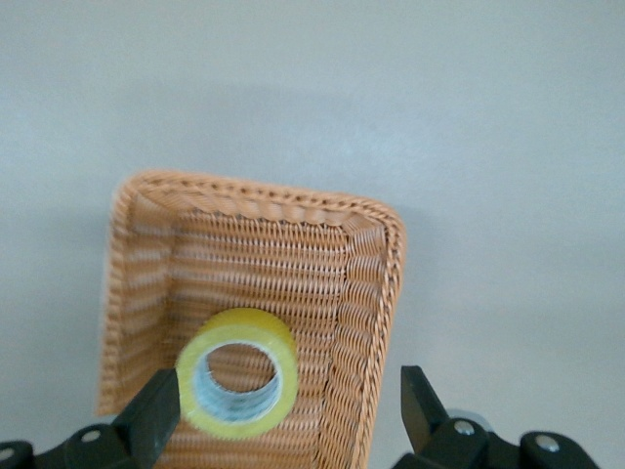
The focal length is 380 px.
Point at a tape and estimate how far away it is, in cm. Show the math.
Position in the image: (229, 414)
Endpoints: (231, 309), (243, 438)
Span in the image = sqrt((243 - 231)**2 + (438 - 309)**2) = 130 px
True span ~ 11.6 cm
Distance from the camera = focal length * true span / span in the image = 380 * 11.6 / 130 = 33.9 cm
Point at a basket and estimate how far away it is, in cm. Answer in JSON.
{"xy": [205, 244], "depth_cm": 36.3}
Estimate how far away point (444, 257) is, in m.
0.381
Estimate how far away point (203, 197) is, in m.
0.329
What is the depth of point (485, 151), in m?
0.370
